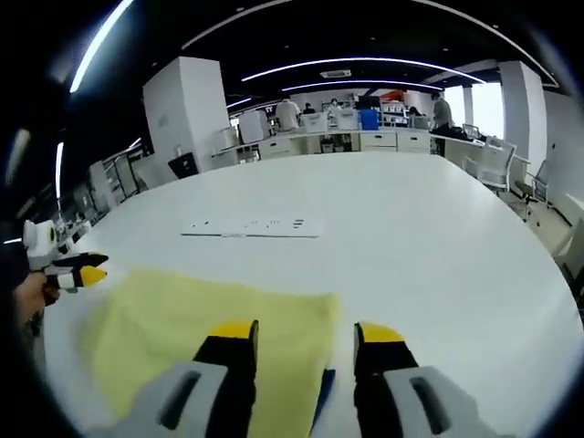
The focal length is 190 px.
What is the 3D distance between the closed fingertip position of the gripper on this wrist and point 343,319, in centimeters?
4.4

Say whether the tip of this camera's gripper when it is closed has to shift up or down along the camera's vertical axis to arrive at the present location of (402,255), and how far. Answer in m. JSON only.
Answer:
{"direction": "up", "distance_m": 0.029}

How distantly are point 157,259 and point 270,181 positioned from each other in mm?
376

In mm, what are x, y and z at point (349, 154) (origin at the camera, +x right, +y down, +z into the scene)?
(189, -319, 715)

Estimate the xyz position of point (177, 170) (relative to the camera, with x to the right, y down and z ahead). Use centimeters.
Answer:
(-165.1, -83.9, 205.5)

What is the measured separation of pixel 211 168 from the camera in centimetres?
248.2

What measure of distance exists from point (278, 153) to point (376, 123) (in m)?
1.18

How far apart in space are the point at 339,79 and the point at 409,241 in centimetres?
659.2

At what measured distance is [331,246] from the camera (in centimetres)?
24.8

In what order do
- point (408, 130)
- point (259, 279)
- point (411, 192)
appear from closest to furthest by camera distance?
point (259, 279) → point (411, 192) → point (408, 130)

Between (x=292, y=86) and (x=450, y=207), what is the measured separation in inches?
263.11

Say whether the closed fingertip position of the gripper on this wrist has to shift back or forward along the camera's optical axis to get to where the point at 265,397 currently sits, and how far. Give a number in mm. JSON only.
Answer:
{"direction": "back", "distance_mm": 29}

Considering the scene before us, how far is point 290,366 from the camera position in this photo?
0.12m

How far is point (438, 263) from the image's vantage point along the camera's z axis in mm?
185

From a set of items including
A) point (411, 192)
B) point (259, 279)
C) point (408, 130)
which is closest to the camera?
point (259, 279)

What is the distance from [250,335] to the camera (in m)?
0.09

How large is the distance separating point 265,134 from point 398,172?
211.4 cm

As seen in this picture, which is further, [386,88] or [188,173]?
[386,88]

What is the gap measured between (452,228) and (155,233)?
63.4 cm

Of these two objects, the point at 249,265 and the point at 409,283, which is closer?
the point at 409,283

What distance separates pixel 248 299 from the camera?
7.44 inches

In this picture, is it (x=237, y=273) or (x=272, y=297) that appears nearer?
(x=272, y=297)

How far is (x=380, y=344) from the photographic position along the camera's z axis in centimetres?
7.7

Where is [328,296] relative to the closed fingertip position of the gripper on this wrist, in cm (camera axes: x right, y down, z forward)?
(1.5, 0.6, 5.3)

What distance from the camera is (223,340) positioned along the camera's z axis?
78 millimetres

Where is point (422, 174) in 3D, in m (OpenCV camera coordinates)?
(0.328, -0.161, 0.436)

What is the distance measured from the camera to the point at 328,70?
412.3 centimetres
